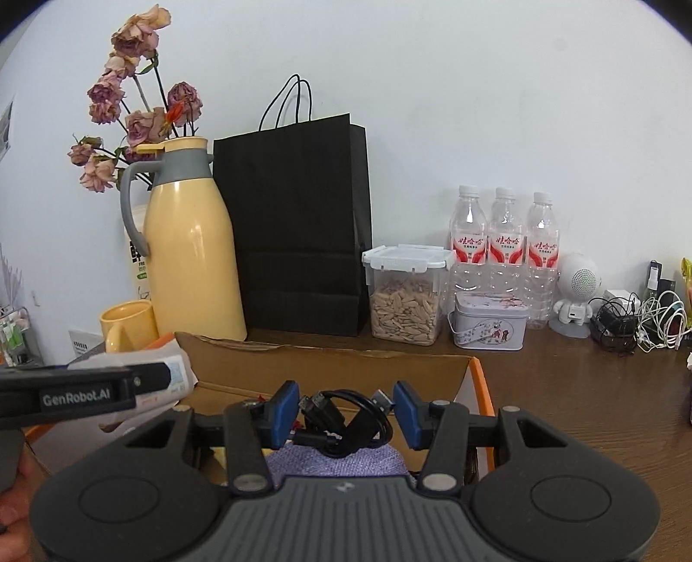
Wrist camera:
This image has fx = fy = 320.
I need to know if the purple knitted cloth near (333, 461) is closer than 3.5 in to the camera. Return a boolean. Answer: False
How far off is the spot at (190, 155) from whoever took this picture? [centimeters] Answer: Somewhere near 35.9 cm.
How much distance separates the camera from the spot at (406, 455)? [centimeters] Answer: Around 24.0 cm.
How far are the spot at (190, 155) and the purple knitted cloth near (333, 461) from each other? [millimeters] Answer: I get 407 mm.
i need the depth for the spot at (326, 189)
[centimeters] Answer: It's about 42.8 cm away.
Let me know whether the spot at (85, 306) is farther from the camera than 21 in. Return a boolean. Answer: True
